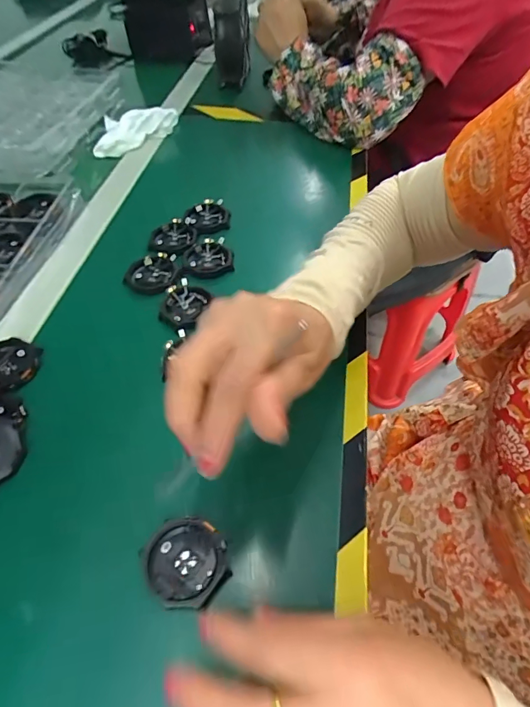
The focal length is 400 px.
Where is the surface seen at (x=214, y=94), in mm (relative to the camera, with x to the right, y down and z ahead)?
(-85, -436, 681)

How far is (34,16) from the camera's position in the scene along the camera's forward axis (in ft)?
3.612

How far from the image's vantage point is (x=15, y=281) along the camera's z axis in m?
0.400

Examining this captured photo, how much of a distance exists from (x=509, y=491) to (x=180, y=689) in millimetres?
200

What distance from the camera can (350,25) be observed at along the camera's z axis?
76.9cm

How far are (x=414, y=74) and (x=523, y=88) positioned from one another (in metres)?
0.380

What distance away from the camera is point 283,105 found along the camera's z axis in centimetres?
64.9

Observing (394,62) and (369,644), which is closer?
(369,644)

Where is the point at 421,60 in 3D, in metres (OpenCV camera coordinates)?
(0.203, -0.380, 0.525)

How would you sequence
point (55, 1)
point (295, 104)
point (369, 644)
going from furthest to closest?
point (55, 1) → point (295, 104) → point (369, 644)

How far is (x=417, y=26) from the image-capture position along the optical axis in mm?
509

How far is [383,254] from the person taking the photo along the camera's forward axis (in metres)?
0.316

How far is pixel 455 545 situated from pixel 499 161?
28.2 centimetres

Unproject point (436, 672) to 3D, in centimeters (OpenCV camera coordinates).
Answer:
(7.7, 14.3, 18.1)

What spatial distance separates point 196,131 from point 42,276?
0.348 m

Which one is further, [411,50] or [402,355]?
[402,355]

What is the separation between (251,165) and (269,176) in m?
0.035

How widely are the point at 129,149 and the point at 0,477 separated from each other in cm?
47.1

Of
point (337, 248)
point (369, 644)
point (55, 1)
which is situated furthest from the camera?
point (55, 1)

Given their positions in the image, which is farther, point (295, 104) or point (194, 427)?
point (295, 104)

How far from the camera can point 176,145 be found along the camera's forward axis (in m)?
0.603

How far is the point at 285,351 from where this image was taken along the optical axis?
0.195 meters

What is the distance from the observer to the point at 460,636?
1.018 ft
